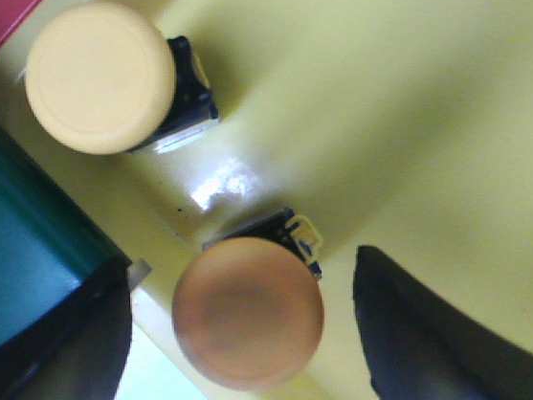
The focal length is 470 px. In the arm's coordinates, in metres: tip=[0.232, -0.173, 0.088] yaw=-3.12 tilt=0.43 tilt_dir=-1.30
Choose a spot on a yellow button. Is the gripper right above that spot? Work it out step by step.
Yellow button: pixel (248, 312)
Spot straight below the gripper: (248, 288)
Offset right in the image ≈ 0.001 m
Offset up in the image ≈ -0.004 m
Image right, in the arm's axes = (cos(yaw), sin(yaw)) = (cos(-3.12), sin(-3.12)) = (-1.000, -0.022)
Image up, in the arm's axes = (-sin(yaw), cos(yaw)) = (0.022, -1.000)
Move = offset right · image right + offset up · image up = 0.001 · (-1.000, -0.022) + (-0.004) · (0.022, -1.000) = (-0.001, 0.004) m
Goal = tip + move = (0.232, -0.173) + (-0.001, 0.004) = (0.231, -0.169) m
Distance to move = √((-0.001)² + 0.004²) = 0.004 m
Lined up (within 0.02 m)? 0.004 < 0.02, so yes
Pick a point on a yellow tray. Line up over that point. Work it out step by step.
Yellow tray: pixel (392, 84)
Spot straight below the gripper: (248, 288)
Offset right in the image ≈ 0.051 m
Offset up in the image ≈ 0.065 m
Image right, in the arm's axes = (cos(yaw), sin(yaw)) = (cos(-3.12), sin(-3.12)) = (-1.000, -0.022)
Image up, in the arm's axes = (-sin(yaw), cos(yaw)) = (0.022, -1.000)
Move = offset right · image right + offset up · image up = 0.051 · (-1.000, -0.022) + 0.065 · (0.022, -1.000) = (-0.050, -0.066) m
Goal = tip + move = (0.232, -0.173) + (-0.050, -0.066) = (0.182, -0.239) m
Distance to move = √((-0.050)² + (-0.066)²) = 0.083 m
Lined up before moving (within 0.02 m)? 0.083 ≥ 0.02, so no
